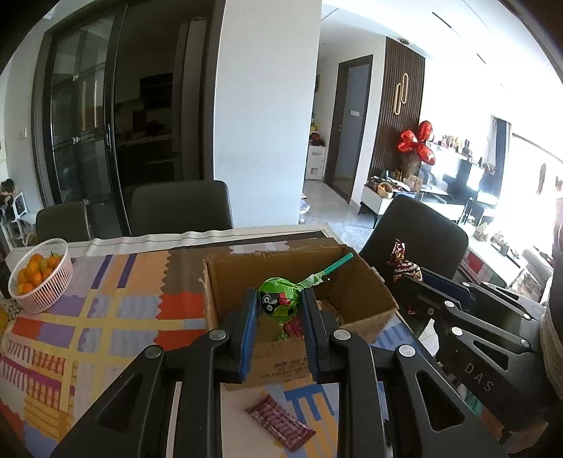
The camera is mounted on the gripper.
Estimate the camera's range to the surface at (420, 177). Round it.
That's 94 in.
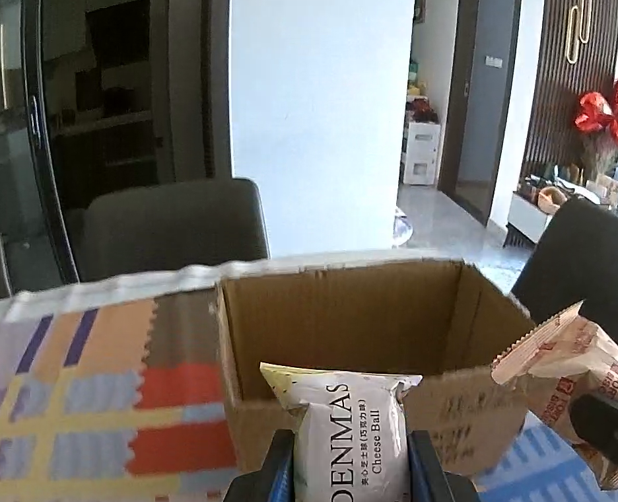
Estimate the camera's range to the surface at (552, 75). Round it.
That's 80 in.
